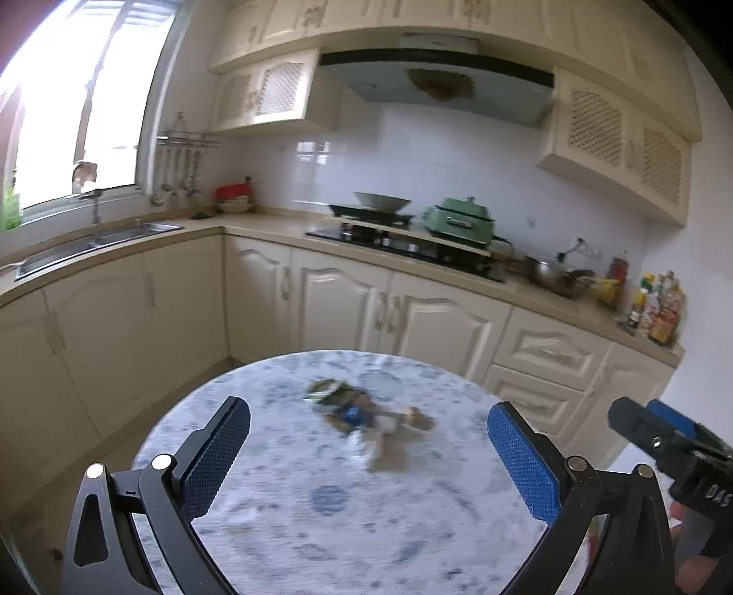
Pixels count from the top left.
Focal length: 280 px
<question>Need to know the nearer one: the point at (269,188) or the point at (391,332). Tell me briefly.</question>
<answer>The point at (391,332), I think.</answer>
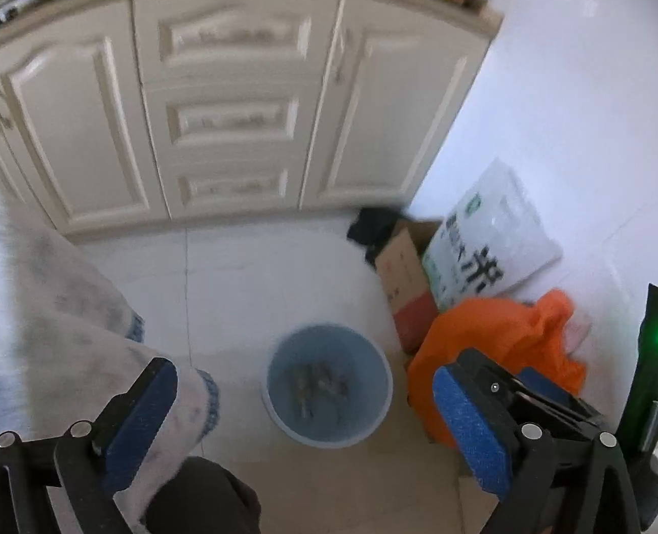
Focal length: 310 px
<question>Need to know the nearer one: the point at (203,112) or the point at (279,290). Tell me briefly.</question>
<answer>The point at (203,112), I think.</answer>
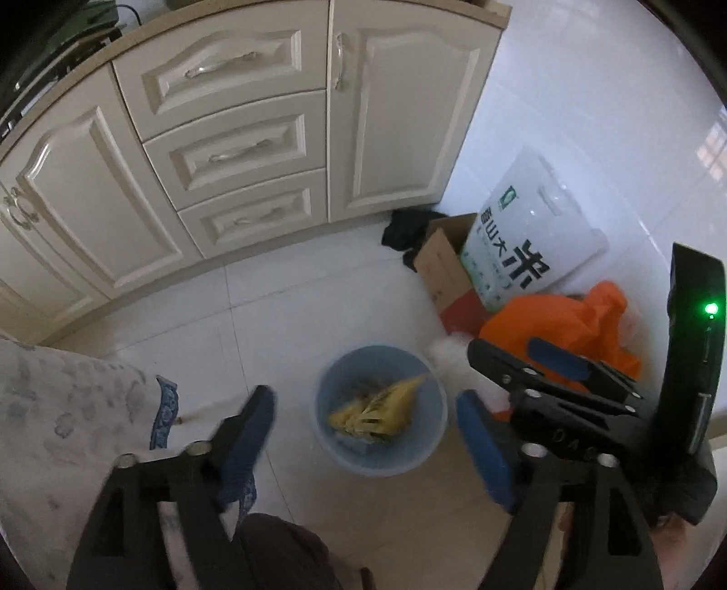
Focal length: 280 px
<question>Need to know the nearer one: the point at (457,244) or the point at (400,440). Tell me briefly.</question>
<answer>The point at (400,440), I think.</answer>
